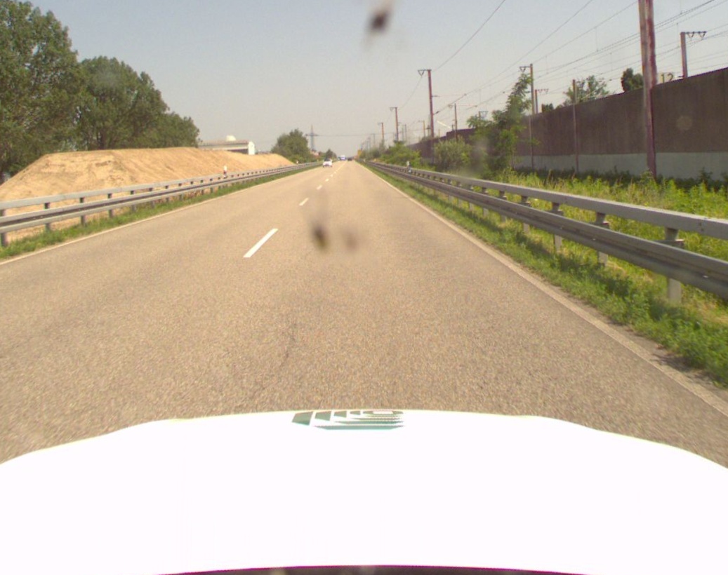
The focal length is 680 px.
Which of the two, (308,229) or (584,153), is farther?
(584,153)

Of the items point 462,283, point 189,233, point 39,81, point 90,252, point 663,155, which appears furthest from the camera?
point 39,81

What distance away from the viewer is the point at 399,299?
7421mm

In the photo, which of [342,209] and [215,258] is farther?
[342,209]

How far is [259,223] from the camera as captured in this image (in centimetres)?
1616

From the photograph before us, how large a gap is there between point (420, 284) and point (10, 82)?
1465 inches

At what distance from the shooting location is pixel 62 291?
823cm

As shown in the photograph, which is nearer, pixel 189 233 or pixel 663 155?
pixel 189 233

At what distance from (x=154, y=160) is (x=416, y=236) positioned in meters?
26.8

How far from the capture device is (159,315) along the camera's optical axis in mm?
6775

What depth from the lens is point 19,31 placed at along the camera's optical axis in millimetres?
33694

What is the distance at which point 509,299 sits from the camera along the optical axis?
7.39 m

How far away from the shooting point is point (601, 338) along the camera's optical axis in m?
5.94

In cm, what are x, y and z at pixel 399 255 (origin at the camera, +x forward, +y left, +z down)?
(1073, -53, -52)

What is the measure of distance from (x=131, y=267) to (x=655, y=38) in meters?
19.3

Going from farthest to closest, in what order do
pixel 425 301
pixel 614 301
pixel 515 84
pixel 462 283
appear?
pixel 515 84 → pixel 462 283 → pixel 425 301 → pixel 614 301

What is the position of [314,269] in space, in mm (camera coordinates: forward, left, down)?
(9428, 692, -258)

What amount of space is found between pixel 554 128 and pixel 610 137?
7.12m

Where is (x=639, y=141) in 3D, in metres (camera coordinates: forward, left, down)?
(23.60, -9.54, -5.04)

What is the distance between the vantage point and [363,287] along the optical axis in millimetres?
8197

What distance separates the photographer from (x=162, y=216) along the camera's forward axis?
1925cm

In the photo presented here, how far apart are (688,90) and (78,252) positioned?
17.4 meters

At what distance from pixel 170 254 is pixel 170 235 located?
298cm
